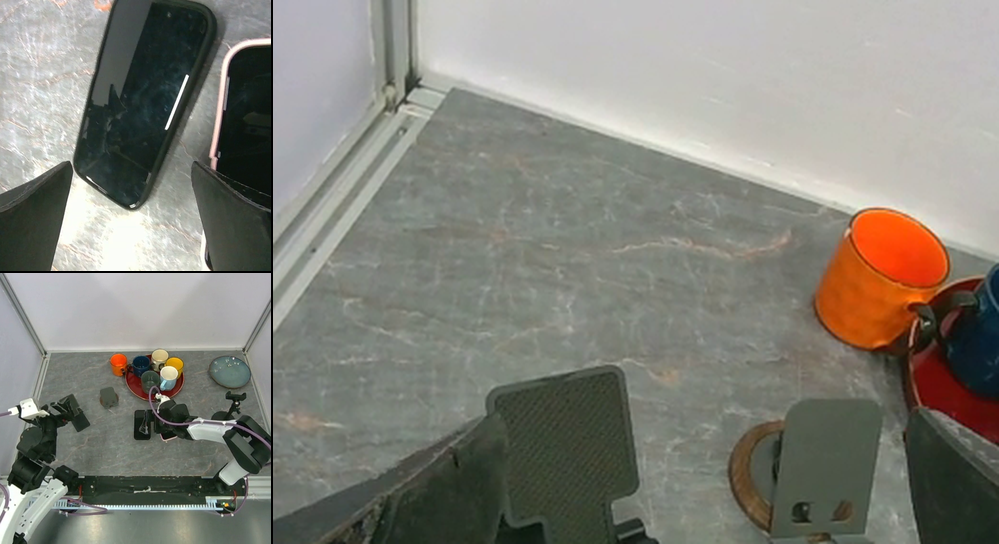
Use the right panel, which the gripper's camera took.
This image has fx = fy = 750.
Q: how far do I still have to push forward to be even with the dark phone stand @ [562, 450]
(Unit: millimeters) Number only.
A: 105
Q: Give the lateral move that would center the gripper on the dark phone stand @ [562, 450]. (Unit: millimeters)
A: 71 to the left
